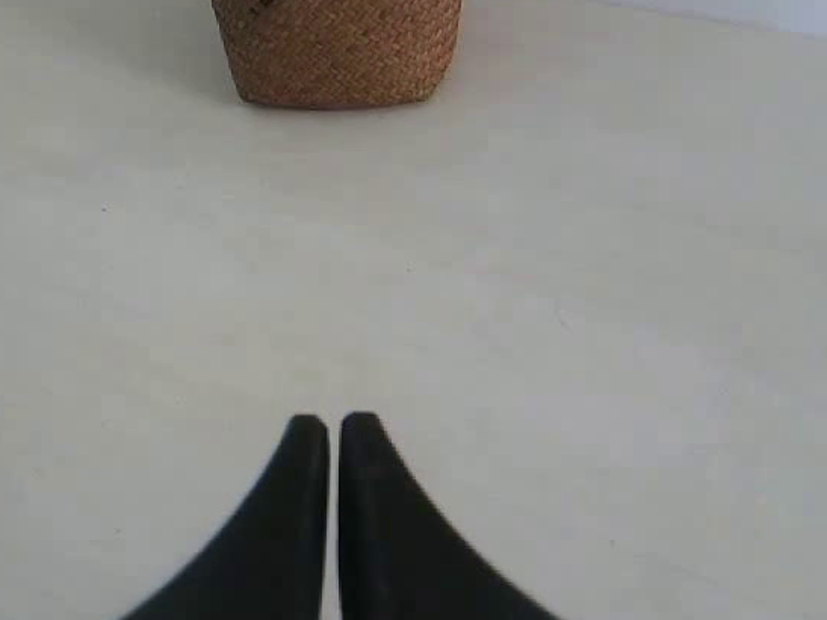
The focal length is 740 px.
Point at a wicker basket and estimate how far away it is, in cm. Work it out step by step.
Location: (337, 21)
Endpoints: (219, 21), (457, 21)
Size in pixels = 457 - 219 = 238 px
Actual size ~ 18.0 cm
Depth = focal length * actual size / size in pixels = 740 * 18.0 / 238 = 56.0 cm
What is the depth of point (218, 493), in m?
0.39
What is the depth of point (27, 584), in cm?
37.0
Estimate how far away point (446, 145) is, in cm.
56.4
